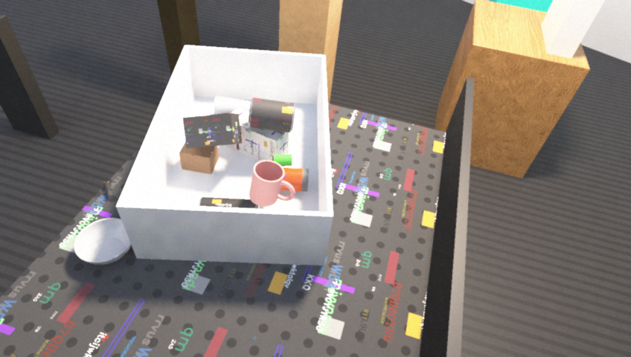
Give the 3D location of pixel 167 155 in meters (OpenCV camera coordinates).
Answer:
(-0.367, -0.058, 1.038)

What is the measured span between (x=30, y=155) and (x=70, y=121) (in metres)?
0.29

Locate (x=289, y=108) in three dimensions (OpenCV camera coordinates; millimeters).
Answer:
(-64, -171, 1013)

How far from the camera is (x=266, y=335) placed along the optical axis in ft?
2.60

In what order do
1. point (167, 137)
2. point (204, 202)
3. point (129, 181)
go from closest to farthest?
1. point (129, 181)
2. point (204, 202)
3. point (167, 137)

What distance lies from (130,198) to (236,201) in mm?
225

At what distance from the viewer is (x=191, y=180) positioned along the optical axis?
1.05 metres

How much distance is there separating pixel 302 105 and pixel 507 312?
115.7 centimetres

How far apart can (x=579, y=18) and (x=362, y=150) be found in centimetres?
118.5

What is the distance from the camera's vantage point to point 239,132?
3.347 ft

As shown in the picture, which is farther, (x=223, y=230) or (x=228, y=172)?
(x=228, y=172)

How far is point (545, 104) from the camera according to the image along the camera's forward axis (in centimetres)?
189.5

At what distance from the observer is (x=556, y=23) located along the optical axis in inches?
69.72

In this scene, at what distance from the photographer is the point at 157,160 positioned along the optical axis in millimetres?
959

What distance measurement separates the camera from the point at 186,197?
1.01 meters

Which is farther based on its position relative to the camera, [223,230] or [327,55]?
[327,55]

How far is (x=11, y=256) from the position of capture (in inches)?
64.75
